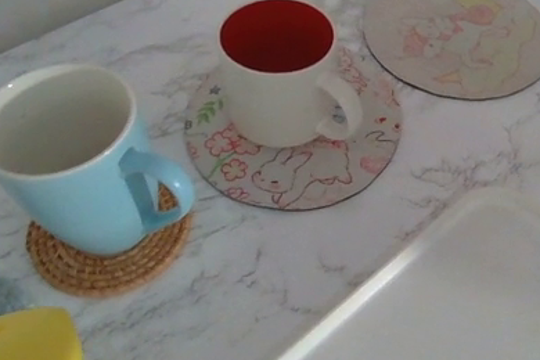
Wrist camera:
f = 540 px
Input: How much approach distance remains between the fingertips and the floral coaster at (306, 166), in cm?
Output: Still 28.8cm.
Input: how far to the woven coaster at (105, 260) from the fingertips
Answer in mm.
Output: About 304mm straight-line.
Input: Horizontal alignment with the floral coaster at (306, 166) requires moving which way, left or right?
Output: left
